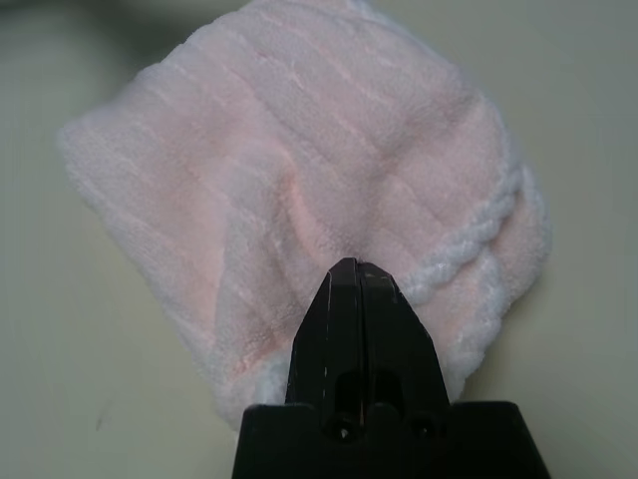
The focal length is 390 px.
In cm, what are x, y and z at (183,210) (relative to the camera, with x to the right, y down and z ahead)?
(-4.2, -1.0, 12.9)

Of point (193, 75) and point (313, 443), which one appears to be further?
point (193, 75)

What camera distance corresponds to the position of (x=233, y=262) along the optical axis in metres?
0.12

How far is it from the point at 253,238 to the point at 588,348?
13.2cm

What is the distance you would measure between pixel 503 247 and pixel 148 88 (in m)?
0.14

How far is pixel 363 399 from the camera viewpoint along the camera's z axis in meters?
0.08

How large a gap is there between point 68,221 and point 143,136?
0.207ft

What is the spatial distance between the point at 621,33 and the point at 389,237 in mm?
242

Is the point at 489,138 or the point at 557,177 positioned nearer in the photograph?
the point at 489,138

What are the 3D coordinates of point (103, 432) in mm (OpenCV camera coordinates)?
(-69, 63, 129)

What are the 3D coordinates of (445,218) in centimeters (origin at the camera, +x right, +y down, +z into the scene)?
(4.1, -0.7, 12.3)

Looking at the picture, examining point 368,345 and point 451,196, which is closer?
point 368,345

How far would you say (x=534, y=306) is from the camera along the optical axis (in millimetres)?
155

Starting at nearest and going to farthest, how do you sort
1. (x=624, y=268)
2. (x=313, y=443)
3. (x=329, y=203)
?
(x=313, y=443) → (x=329, y=203) → (x=624, y=268)

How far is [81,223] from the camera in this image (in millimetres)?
167

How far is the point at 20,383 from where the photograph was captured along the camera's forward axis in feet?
0.44

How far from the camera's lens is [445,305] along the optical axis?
0.384 feet

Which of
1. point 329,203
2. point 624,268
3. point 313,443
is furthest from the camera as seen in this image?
point 624,268

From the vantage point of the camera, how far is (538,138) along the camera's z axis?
198 millimetres

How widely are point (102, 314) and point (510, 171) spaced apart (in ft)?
0.50

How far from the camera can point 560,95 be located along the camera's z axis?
0.704 feet

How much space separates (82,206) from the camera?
0.561ft

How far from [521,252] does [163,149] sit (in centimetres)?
12.3
